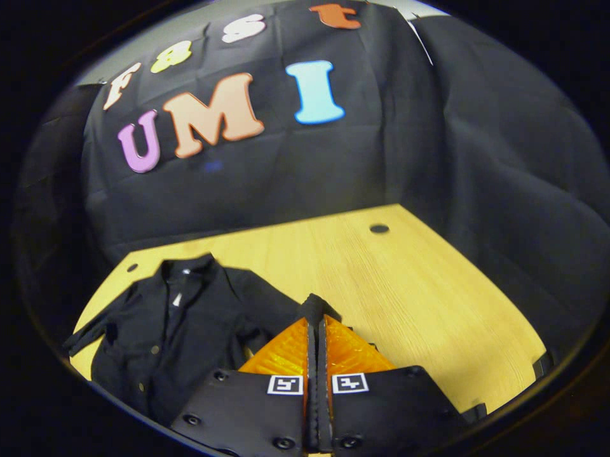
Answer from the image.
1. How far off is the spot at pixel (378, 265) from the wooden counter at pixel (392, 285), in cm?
7 cm.
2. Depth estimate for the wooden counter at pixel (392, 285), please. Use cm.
34 cm.
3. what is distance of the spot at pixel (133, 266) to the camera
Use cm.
57 cm.
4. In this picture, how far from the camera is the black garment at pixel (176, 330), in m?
0.29 m.
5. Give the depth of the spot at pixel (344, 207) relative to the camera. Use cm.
75 cm.
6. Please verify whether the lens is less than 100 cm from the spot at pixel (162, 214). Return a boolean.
True
